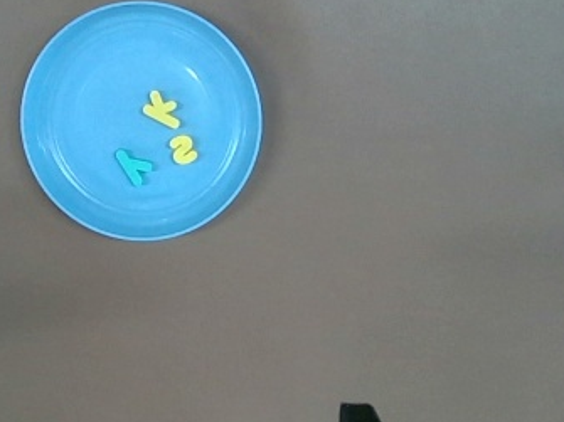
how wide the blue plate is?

0.199 meters.

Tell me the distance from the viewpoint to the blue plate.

0.546 meters.

